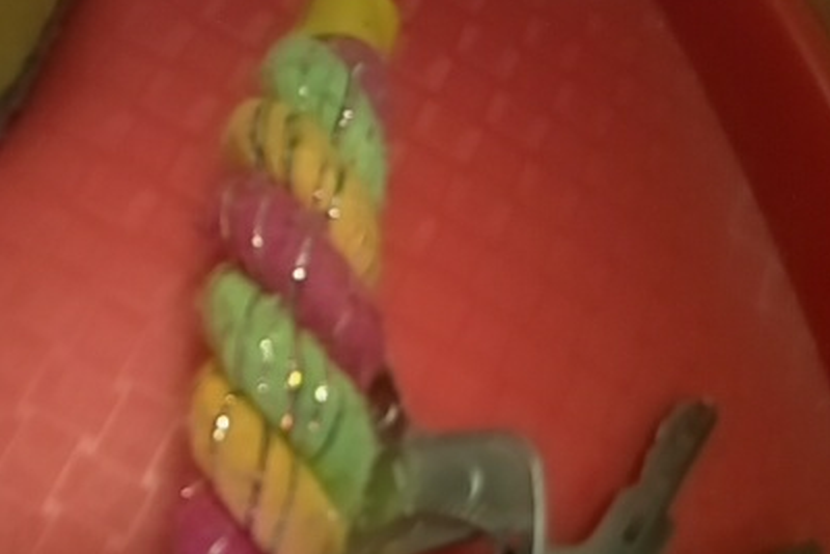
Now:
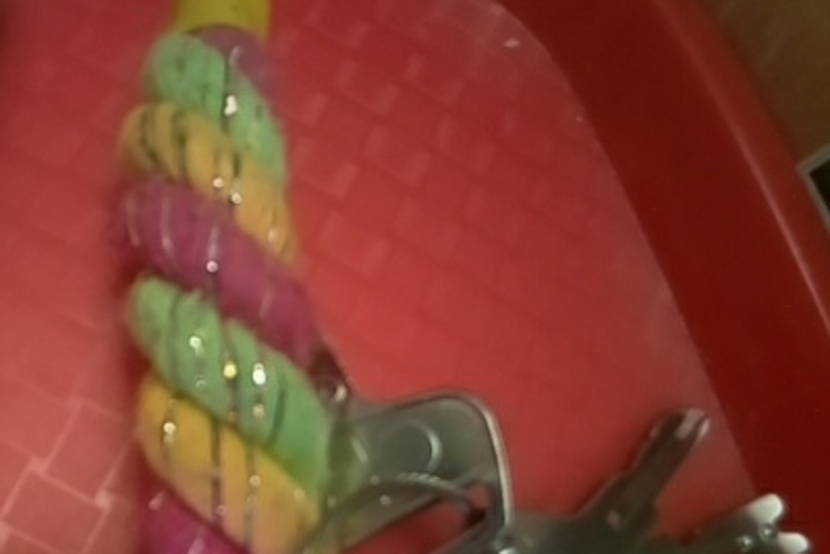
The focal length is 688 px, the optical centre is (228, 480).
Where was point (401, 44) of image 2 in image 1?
[520, 9]
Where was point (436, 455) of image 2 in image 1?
moved
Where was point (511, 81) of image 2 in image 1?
[626, 48]
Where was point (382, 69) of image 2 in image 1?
[503, 33]
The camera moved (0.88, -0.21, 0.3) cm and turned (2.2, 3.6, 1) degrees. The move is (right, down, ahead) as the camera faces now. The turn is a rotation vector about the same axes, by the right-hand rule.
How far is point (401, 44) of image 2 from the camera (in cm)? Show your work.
In image 1: (520, 9)
Lens distortion: too large to triangulate
Depth ≈ 8.1 cm
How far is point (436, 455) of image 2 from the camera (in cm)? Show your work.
In image 1: it moved, so can't triangulate
Depth ≈ 7.1 cm
